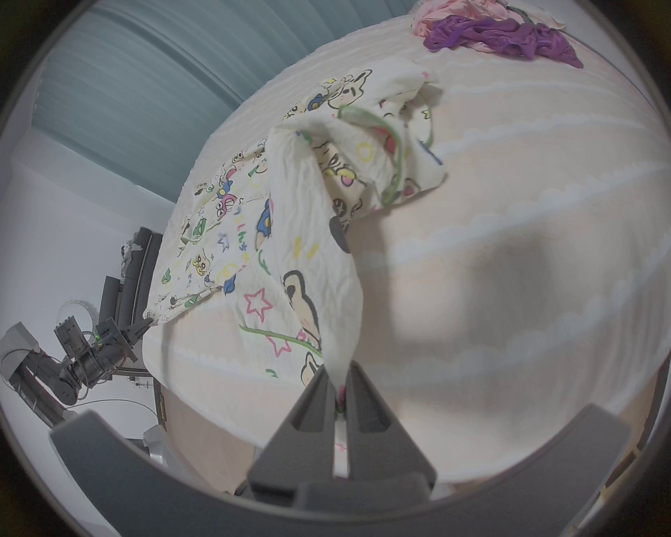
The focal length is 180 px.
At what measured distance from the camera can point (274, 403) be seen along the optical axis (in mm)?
127

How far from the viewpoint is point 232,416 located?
149 mm

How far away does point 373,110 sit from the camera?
0.12 m

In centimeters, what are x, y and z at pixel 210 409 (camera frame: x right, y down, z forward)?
(-16.6, 18.6, 17.2)

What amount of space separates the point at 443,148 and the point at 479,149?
0.03 metres

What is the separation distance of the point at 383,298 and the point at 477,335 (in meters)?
0.06

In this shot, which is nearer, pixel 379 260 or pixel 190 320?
pixel 379 260

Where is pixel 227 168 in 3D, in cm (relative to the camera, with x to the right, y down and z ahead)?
(-22.2, -20.8, 31.1)

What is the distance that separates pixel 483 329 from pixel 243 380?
0.20 metres

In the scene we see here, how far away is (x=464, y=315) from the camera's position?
3.38 inches

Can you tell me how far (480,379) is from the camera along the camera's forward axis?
0.235 ft

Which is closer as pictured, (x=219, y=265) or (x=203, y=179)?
(x=219, y=265)

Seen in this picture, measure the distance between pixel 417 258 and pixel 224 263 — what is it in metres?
0.20

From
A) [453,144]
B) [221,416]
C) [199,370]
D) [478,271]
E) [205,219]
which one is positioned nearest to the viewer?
[478,271]

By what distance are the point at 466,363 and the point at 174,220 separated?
90.7cm

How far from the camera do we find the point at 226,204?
0.26m

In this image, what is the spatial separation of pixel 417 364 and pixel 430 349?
0.01 meters

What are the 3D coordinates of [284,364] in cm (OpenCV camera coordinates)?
(-3.9, 7.4, 12.8)

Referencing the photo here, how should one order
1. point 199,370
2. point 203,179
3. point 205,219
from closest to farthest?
point 199,370 < point 205,219 < point 203,179

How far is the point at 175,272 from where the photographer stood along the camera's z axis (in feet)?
1.06

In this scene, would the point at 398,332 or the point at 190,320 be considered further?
the point at 190,320

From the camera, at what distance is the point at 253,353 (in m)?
0.15

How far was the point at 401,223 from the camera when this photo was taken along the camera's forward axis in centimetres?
12.1
